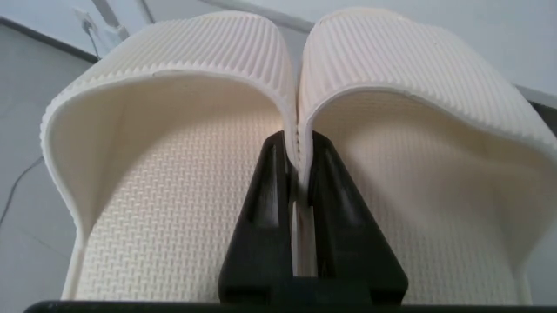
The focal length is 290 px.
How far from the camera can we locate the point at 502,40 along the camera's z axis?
0.31 meters

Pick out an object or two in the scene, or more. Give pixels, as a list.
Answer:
- slippers (174,174)

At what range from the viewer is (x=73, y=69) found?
2.656 feet
